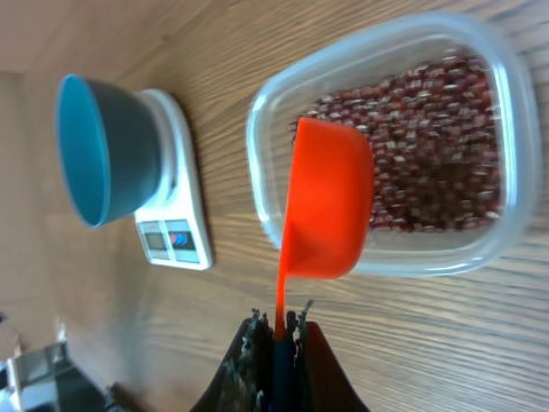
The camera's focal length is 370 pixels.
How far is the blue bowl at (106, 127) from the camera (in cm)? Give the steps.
Real size ~ 13.8 cm
Edges: (97, 81), (121, 216)
Size in pixels = sqrt((121 - 97)**2 + (216 - 81)**2) = 137 px
Depth = focal length * real size / size in pixels = 370 * 13.8 / 137 = 37.3 cm
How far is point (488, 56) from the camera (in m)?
0.139
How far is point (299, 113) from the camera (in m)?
0.247
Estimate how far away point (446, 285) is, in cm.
24.1
